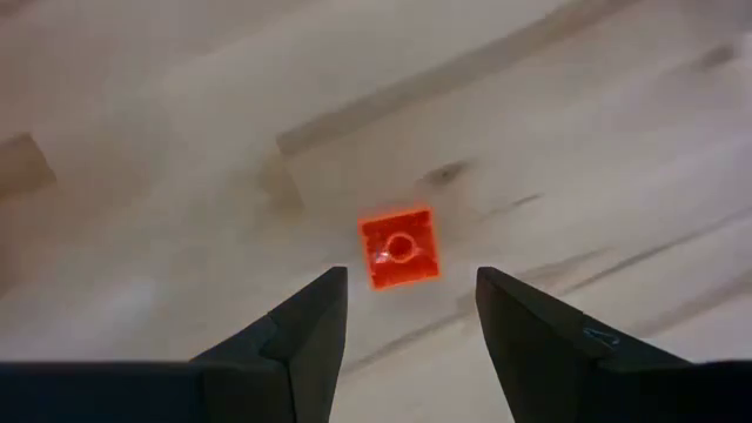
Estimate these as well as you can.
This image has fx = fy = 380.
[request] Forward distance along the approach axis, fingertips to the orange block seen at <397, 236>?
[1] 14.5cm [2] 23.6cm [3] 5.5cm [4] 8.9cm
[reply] 3
